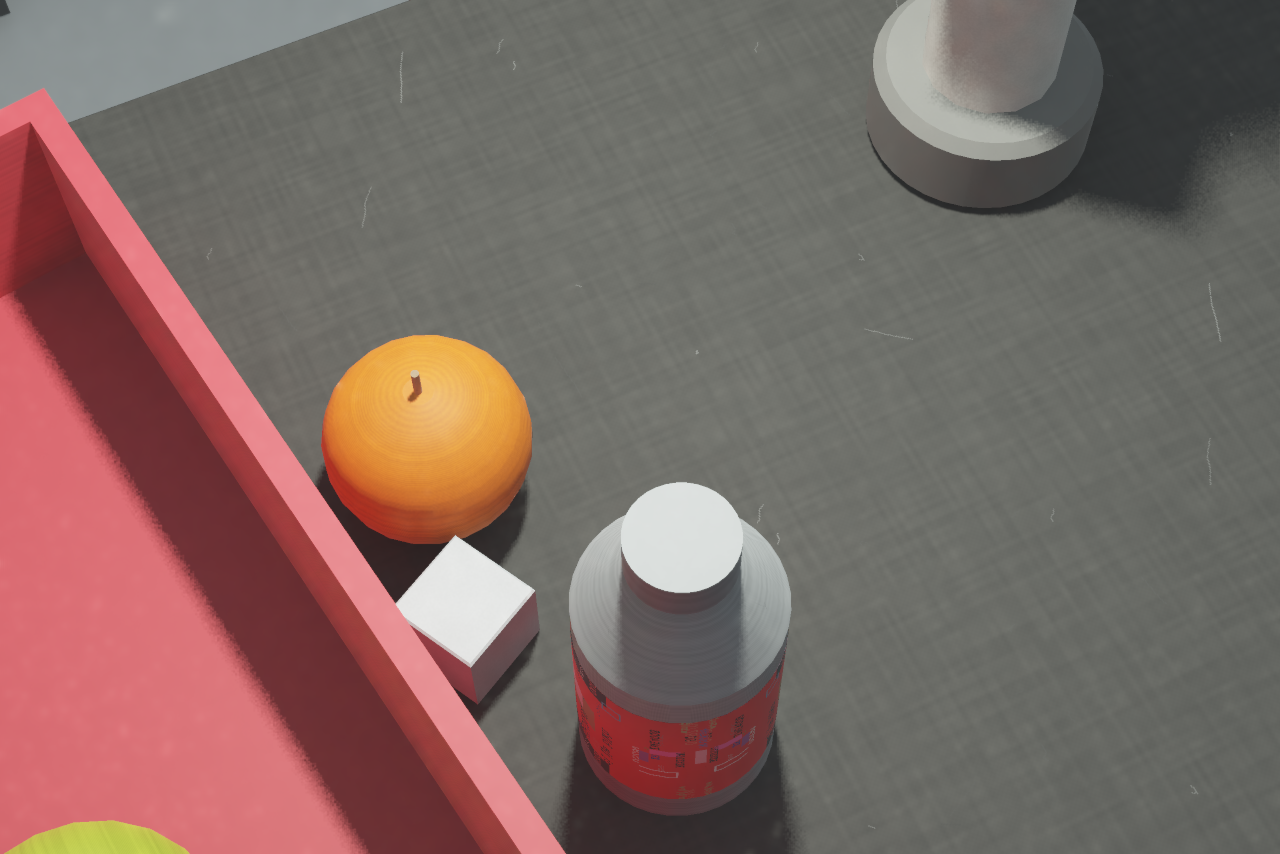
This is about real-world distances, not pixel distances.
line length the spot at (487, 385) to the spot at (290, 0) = 129.7 centimeters
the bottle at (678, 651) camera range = 52.3 centimeters
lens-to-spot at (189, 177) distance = 71.8 centimeters
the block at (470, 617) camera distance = 60.5 centimeters
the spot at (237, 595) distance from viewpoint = 63.9 centimeters
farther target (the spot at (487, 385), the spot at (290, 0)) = The spot at (290, 0)
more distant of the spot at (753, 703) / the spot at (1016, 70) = The spot at (1016, 70)
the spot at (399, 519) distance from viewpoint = 61.4 centimeters
